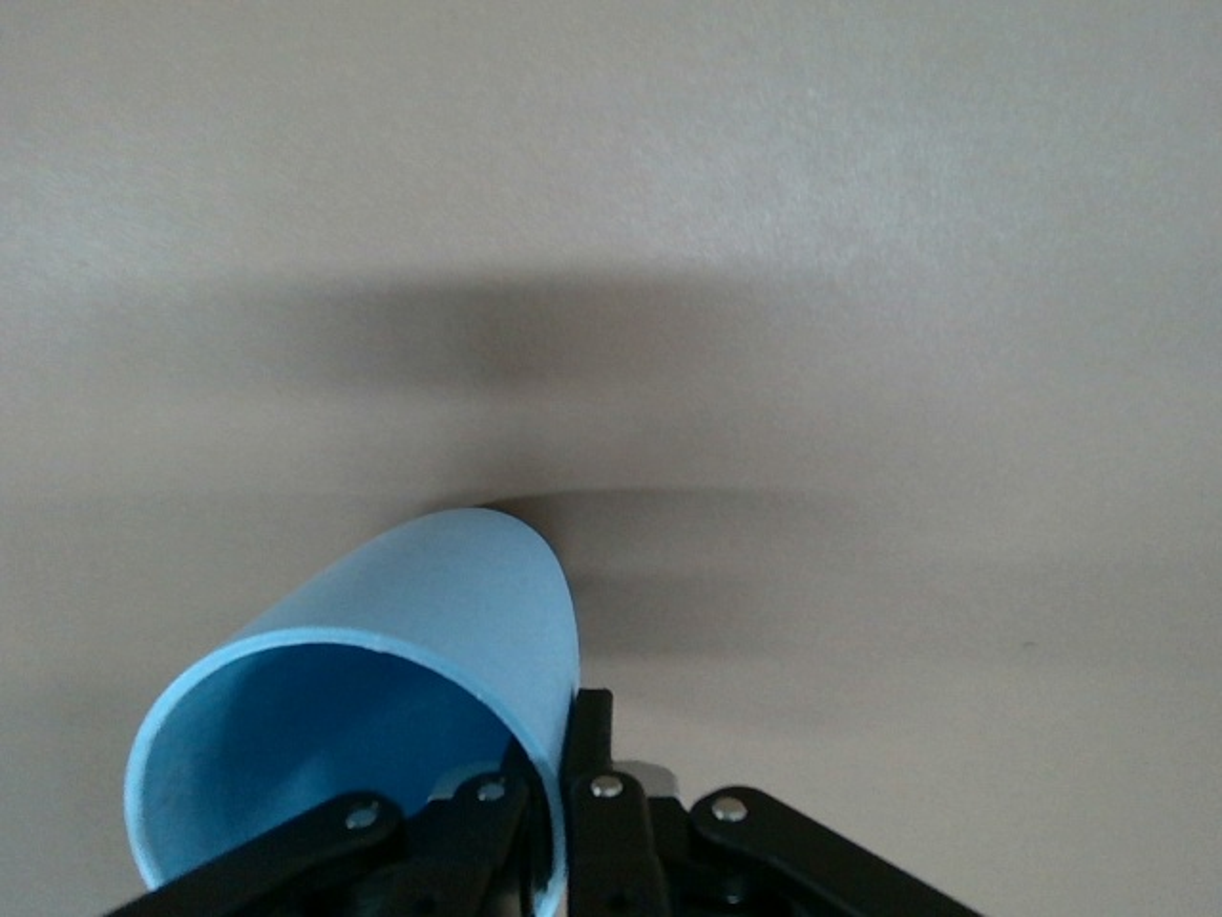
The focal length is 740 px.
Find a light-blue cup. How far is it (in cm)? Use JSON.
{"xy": [392, 679], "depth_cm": 20.1}
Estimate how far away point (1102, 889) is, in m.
0.24
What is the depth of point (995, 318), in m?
0.20
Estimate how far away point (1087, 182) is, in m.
0.19
